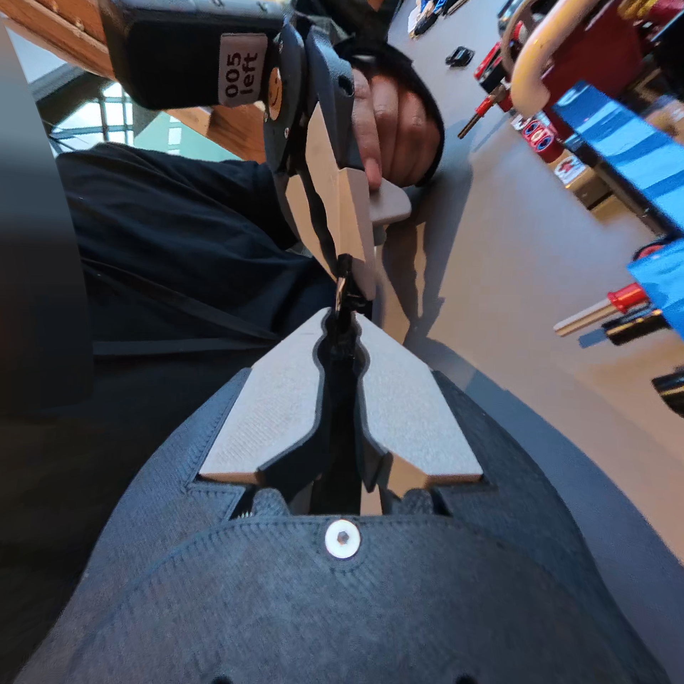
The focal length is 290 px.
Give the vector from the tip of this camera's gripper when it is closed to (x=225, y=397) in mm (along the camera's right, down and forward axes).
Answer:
(-34, 30, -69)

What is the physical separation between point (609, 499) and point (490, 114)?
0.758 feet

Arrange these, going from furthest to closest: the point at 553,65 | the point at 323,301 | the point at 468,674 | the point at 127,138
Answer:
the point at 127,138 > the point at 323,301 > the point at 553,65 > the point at 468,674

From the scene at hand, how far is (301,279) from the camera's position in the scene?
343 millimetres

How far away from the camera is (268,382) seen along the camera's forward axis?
90mm

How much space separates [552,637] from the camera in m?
0.04

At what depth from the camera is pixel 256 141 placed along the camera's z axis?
94.3 cm

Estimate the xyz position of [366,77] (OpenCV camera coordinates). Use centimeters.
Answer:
(1.4, -15.8, 17.2)

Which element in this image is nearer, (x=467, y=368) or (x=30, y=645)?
(x=467, y=368)

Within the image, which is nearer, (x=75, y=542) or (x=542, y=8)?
(x=542, y=8)

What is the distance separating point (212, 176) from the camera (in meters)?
0.36

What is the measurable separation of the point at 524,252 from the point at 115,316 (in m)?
0.31

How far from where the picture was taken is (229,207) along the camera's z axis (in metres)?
0.37

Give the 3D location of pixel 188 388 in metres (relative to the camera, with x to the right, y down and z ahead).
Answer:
(-0.136, 0.041, 0.254)

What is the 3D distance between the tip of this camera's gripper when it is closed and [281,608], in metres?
0.12

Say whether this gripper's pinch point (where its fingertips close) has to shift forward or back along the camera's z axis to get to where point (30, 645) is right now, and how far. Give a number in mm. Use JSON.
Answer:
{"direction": "forward", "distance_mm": 34}

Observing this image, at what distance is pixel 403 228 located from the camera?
248 millimetres

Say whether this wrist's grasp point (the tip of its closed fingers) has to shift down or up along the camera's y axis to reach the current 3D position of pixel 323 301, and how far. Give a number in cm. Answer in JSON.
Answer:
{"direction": "up", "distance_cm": 3.3}

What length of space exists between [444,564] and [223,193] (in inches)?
16.70

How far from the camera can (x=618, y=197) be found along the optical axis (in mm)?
101

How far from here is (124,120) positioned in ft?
12.33

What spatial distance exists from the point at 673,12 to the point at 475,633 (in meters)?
0.16

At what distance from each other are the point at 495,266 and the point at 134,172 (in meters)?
0.38

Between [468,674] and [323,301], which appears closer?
[468,674]

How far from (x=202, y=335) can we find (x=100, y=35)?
1.05 meters

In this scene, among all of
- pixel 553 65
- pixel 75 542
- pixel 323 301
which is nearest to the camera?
pixel 553 65

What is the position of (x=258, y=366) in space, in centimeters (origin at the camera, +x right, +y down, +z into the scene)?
(-2.8, 0.8, 9.6)
